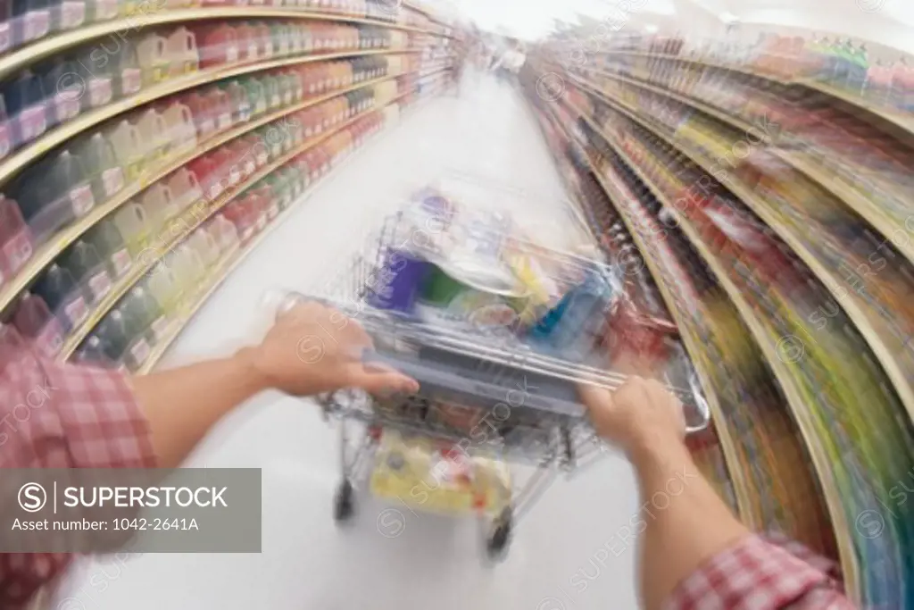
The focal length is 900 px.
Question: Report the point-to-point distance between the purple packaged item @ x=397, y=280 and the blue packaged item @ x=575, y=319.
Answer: Approximately 0.49 m.

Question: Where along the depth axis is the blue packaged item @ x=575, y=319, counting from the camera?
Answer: Approximately 2.43 m.

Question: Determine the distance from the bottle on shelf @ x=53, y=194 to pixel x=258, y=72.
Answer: Approximately 0.94 m.

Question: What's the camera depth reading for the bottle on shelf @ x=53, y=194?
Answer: Approximately 2.72 m.

